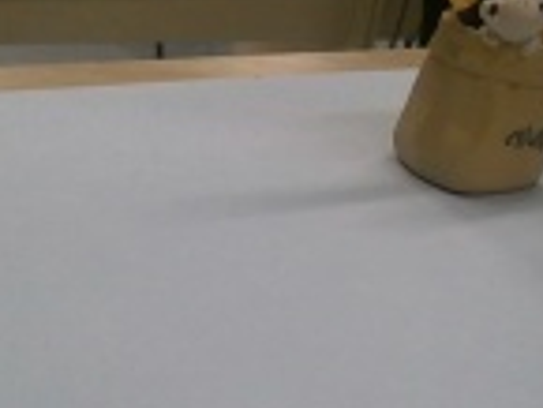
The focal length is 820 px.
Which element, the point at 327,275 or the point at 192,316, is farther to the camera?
the point at 327,275

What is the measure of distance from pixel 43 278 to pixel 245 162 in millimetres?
149

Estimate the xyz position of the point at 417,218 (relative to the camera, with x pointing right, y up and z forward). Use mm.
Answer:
(68, -8, 385)

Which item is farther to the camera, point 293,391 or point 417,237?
point 417,237

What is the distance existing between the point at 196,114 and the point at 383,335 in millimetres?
210

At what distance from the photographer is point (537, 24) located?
14.88 inches

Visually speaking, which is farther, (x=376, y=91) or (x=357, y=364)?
(x=376, y=91)

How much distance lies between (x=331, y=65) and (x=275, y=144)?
0.770ft

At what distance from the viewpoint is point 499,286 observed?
34.0 cm

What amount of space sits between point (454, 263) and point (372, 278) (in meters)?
0.046

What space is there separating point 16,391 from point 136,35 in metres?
1.678

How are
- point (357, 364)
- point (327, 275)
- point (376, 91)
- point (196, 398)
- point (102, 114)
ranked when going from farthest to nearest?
point (376, 91) → point (102, 114) → point (327, 275) → point (357, 364) → point (196, 398)

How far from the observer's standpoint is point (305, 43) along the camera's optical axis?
6.922ft

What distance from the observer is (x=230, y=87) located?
0.509m

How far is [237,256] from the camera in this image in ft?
1.069

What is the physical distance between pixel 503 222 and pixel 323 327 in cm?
14.6

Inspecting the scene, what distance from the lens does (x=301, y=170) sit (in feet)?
1.355

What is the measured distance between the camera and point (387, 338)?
0.290 m

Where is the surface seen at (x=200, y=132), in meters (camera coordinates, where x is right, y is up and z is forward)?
(-0.038, 0.037, 0.438)

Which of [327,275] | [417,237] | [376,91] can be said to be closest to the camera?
[327,275]

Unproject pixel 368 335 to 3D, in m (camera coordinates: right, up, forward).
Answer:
(0.035, -0.047, 0.292)

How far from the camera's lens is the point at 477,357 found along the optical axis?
0.951ft

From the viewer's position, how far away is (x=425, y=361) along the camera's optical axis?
0.281 meters
